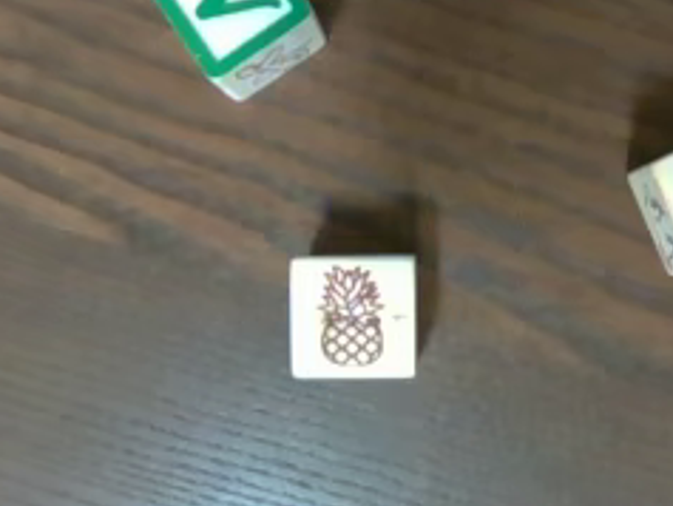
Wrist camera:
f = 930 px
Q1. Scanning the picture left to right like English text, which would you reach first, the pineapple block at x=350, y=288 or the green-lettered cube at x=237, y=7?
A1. the green-lettered cube

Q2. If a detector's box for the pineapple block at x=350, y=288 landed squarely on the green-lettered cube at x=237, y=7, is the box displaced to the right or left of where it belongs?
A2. left

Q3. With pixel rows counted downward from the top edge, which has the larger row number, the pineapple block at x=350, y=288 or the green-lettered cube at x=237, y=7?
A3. the pineapple block

